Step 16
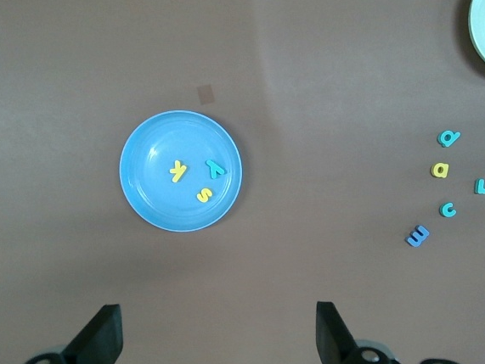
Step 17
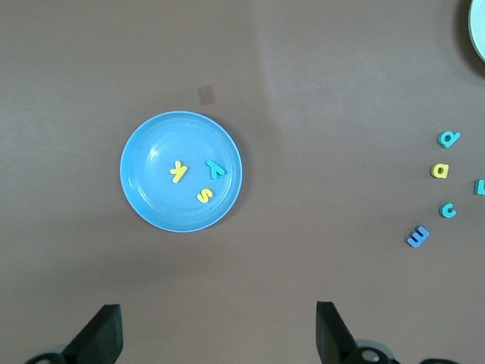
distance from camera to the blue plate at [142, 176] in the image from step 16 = 21.4 in
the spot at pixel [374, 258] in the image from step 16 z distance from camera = 22.9 in
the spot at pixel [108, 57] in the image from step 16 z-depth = 20.9 in
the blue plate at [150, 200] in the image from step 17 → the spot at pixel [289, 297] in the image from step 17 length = 11.8 in
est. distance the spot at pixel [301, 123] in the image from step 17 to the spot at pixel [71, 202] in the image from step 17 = 16.2 in
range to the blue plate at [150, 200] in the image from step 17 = 21.7 in
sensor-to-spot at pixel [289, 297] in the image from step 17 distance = 23.1 in
